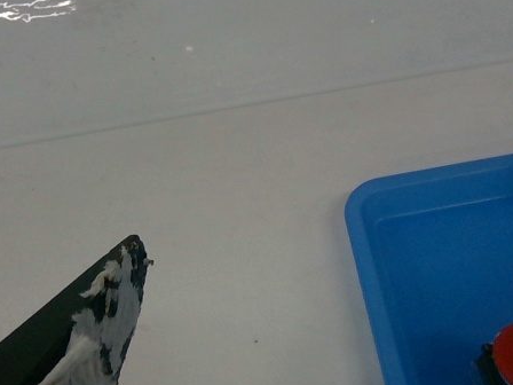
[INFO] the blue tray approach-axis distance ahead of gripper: 21.6 centimetres
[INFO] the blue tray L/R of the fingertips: right
